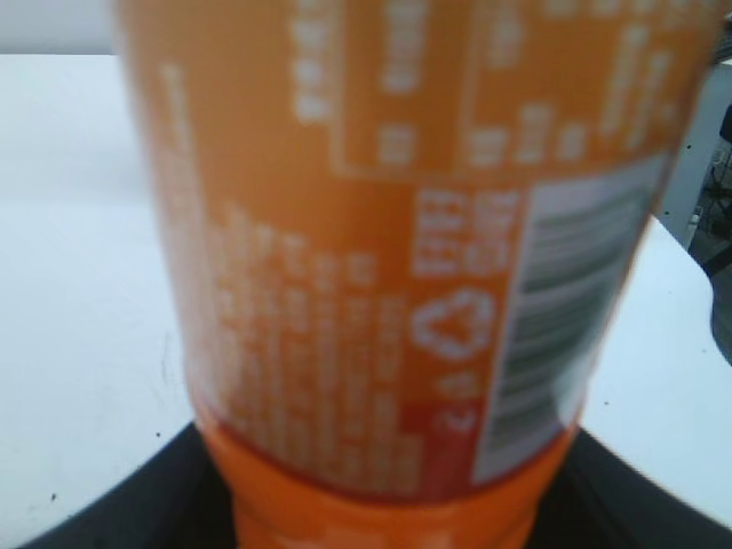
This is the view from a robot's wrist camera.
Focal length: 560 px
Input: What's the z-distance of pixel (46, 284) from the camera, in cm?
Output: 27.4 cm
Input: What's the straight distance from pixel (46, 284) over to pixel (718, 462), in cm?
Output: 29.6 cm
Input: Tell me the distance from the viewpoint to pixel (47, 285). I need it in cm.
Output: 27.4 cm
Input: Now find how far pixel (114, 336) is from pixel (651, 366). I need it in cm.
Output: 23.0 cm
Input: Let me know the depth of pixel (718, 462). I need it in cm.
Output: 20.2 cm
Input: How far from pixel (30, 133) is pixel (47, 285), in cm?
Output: 19.9 cm
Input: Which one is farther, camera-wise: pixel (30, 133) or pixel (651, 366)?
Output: Pixel (30, 133)
